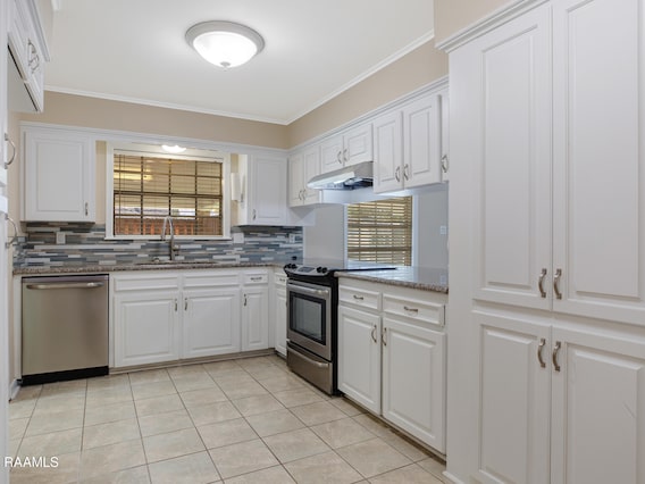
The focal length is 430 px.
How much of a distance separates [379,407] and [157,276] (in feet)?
7.52

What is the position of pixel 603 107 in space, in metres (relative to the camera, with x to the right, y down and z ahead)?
(0.93, -0.44, 1.42)

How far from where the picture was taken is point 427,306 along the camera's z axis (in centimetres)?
227

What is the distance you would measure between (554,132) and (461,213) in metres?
0.52

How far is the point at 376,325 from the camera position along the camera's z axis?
270cm

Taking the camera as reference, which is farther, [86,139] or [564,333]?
[86,139]

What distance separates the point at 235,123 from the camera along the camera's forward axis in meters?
4.54

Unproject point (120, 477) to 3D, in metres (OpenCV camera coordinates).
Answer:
(-0.98, 1.15, 2.10)

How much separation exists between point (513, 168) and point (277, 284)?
9.44 feet

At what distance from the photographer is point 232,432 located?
260 cm

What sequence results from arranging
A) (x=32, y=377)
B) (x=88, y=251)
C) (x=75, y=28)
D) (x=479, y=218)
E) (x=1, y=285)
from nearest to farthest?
(x=1, y=285) < (x=479, y=218) < (x=75, y=28) < (x=32, y=377) < (x=88, y=251)

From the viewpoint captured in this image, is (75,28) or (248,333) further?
(248,333)

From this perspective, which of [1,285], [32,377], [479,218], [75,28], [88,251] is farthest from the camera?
[88,251]

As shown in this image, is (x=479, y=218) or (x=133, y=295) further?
(x=133, y=295)

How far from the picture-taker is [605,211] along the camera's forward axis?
4.66 ft

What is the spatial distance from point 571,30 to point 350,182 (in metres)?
2.28

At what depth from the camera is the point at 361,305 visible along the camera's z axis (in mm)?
2842

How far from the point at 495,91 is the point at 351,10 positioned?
116 centimetres

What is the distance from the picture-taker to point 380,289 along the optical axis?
2.65 meters

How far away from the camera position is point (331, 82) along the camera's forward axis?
3.65 metres

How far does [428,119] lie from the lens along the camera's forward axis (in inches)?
109

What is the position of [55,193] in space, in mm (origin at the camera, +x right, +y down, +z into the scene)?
(-2304, -416, 3709)

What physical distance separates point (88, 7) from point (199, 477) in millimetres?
2642
